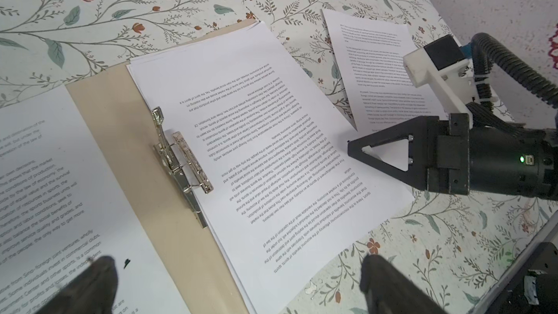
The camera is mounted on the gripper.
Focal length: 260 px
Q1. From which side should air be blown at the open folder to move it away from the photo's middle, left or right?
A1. Right.

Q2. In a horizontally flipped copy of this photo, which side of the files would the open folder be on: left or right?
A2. Right.

